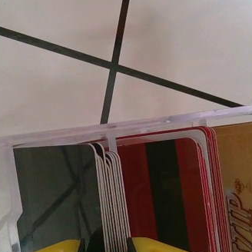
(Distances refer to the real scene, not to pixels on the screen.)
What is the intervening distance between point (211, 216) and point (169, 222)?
15 millimetres

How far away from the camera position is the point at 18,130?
5.35 inches

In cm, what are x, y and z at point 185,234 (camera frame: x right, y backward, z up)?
(2.1, -10.9, -3.9)

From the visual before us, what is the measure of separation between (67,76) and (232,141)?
8.1 centimetres

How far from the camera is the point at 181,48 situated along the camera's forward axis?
17.9 cm

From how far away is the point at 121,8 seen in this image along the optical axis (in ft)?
0.54

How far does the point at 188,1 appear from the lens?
18.4 centimetres

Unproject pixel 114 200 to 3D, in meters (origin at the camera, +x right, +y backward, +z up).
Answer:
(-0.003, -0.092, -0.023)

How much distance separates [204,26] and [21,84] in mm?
114

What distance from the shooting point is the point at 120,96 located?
0.16m

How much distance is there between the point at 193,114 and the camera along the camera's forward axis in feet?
0.59

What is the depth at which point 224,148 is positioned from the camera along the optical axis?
128mm

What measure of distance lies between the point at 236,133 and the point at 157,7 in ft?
0.29

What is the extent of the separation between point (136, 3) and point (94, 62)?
43 mm

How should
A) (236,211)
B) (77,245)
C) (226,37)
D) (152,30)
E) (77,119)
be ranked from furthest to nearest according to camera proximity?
(226,37)
(152,30)
(77,119)
(236,211)
(77,245)

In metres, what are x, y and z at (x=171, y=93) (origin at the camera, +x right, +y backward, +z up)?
(0.025, -0.174, 0.018)

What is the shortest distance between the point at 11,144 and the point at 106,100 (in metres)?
0.05

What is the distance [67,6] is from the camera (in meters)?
0.15

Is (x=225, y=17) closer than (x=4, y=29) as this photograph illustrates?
No

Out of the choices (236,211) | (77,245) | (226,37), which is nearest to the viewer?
(77,245)

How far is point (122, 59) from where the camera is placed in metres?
0.16

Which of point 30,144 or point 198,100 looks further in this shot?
point 198,100
